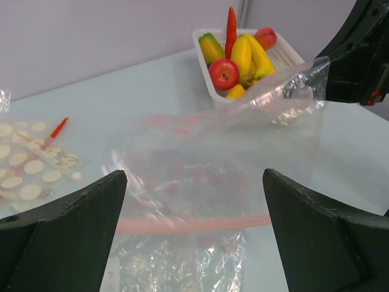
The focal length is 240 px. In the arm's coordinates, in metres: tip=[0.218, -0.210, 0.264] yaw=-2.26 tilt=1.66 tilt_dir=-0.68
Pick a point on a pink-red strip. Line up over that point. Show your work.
Pink-red strip: pixel (194, 222)
Where the gripper would land: (181, 280)
Offset right in the picture ≈ 0.019 m
Offset up in the picture ≈ 0.084 m
Picture right, in the arm's axes = (cos(yaw), sin(yaw)) = (cos(-2.26), sin(-2.26)) = (-0.636, -0.772)
Picture up, in the arm's axes = (-sin(yaw), cos(yaw)) = (0.772, -0.636)
Move = offset right × picture right + offset up × picture up = 0.019 × (-0.636, -0.772) + 0.084 × (0.772, -0.636) = (0.053, -0.068) m
New position = tip + move = (0.218, -0.210) + (0.053, -0.068) = (0.271, -0.278) m
Length of the move = √(0.053² + (-0.068)²) = 0.086 m
Already lined up (within 0.02 m)? 0.086 ≥ 0.02, so no
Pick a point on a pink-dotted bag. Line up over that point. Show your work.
Pink-dotted bag: pixel (201, 158)
Where the gripper would land: (181, 280)
Offset right in the picture ≈ 0.032 m
Offset up in the picture ≈ 0.219 m
Picture right, in the arm's axes = (cos(yaw), sin(yaw)) = (cos(-2.26), sin(-2.26)) = (-0.636, -0.772)
Picture up, in the arm's axes = (-sin(yaw), cos(yaw)) = (0.772, -0.636)
Move = offset right × picture right + offset up × picture up = 0.032 × (-0.636, -0.772) + 0.219 × (0.772, -0.636) = (0.149, -0.164) m
New position = tip + move = (0.218, -0.210) + (0.149, -0.164) = (0.367, -0.374) m
Length of the move = √(0.149² + (-0.164)²) = 0.222 m
Already lined up (within 0.02 m)? 0.222 ≥ 0.02, so no
